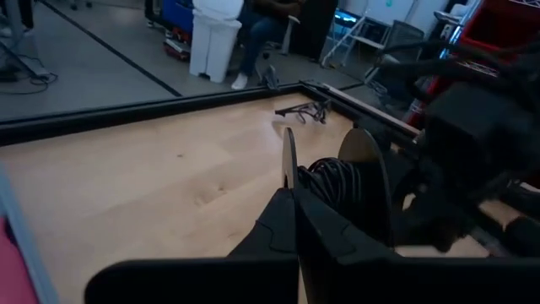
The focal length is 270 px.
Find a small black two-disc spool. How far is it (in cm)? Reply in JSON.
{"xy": [360, 153], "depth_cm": 14.1}
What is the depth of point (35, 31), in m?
2.536
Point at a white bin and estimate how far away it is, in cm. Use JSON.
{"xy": [214, 32], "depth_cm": 249.8}
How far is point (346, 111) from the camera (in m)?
0.623
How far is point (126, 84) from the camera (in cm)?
220.2
